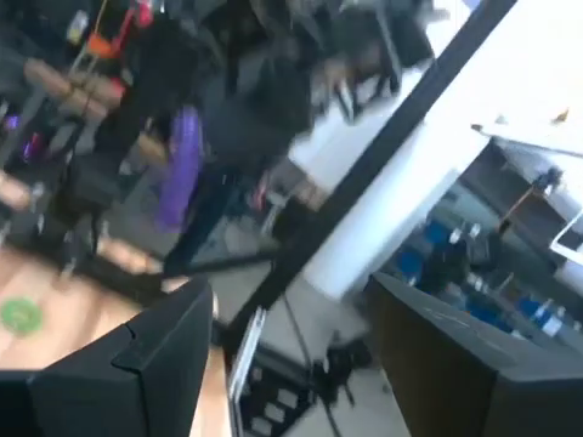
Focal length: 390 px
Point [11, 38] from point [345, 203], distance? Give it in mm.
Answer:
3788 millimetres
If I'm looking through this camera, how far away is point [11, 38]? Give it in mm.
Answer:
3134 millimetres
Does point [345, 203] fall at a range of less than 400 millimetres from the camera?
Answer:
no
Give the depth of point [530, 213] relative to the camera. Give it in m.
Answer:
4.676 metres
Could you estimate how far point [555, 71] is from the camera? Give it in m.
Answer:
3.357 metres
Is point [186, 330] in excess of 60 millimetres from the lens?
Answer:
yes
